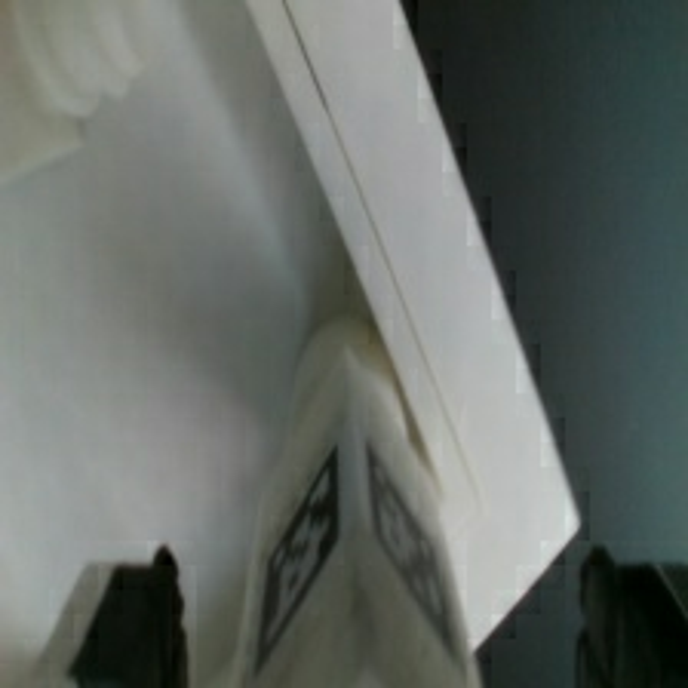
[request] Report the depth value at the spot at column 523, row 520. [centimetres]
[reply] I'd say 12.9 centimetres.
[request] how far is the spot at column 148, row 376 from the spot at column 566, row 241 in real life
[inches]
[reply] Best guess: 5.1 inches.
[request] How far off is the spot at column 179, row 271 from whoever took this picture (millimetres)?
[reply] I'd say 142 millimetres.
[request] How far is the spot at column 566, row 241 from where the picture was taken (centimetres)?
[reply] Depth: 14.8 centimetres.
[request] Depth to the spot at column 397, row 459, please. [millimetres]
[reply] Somewhere near 107 millimetres.
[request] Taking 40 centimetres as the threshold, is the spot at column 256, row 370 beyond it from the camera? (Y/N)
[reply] N
